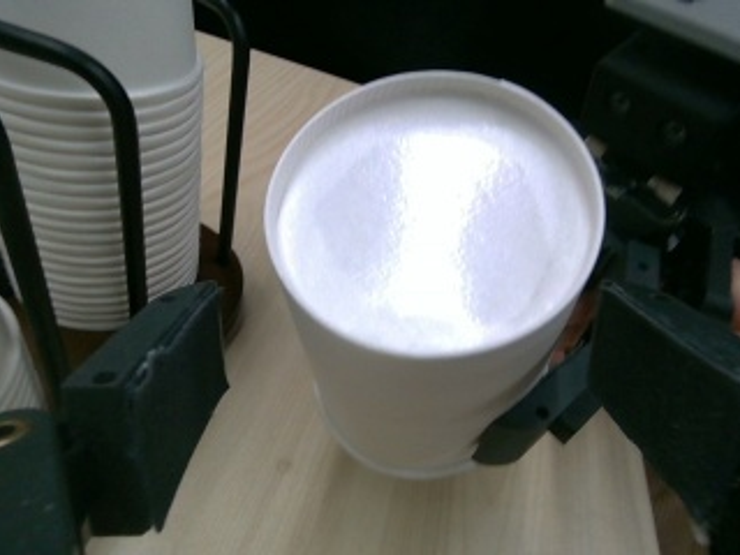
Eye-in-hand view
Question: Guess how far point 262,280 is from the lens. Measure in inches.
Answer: 10.2 inches

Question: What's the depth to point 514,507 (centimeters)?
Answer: 19.9 centimeters

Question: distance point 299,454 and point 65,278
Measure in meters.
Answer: 0.109 meters

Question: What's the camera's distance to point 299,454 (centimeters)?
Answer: 19.4 centimeters

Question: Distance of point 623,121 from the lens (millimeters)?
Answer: 171 millimeters

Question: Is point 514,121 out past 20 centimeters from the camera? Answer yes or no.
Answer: no

